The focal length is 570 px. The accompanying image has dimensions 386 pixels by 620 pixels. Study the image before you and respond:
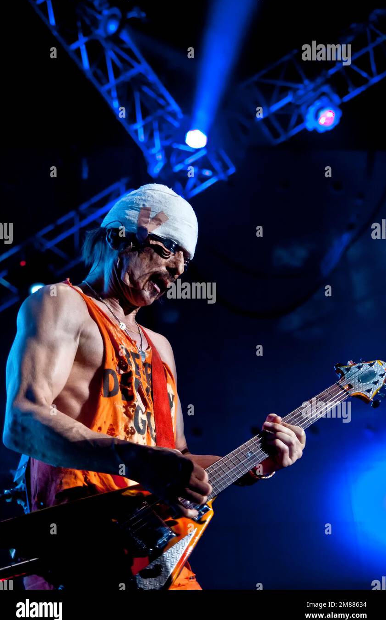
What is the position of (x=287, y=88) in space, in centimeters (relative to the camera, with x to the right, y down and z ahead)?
(72, -167, 428)

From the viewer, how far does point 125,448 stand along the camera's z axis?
6.06 ft

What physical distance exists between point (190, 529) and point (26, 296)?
2239 millimetres

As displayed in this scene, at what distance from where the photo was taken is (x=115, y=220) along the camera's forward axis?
2702mm

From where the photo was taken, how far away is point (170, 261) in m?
2.65

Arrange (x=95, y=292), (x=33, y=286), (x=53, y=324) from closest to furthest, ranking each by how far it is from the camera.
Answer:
(x=53, y=324) < (x=95, y=292) < (x=33, y=286)

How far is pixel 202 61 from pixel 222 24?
0.88 ft

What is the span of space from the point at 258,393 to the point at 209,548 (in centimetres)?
111

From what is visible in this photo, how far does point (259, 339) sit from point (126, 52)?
2.22m

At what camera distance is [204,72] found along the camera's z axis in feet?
13.3

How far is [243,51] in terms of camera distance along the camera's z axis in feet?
13.3

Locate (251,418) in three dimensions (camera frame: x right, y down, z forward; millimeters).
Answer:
(416, 770, 4013)

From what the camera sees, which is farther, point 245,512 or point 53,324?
point 245,512

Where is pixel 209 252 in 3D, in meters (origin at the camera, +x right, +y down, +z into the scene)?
(0.13, -0.43, 4.23)

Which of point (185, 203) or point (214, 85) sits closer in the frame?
point (185, 203)

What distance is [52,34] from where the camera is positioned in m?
3.90

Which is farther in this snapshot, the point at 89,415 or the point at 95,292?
the point at 95,292

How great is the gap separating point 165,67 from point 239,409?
2.51m

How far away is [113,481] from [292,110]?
126 inches

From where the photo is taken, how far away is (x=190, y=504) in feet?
7.06

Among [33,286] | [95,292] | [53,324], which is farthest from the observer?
[33,286]

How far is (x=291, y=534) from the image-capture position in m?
3.87

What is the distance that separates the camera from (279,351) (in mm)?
4125
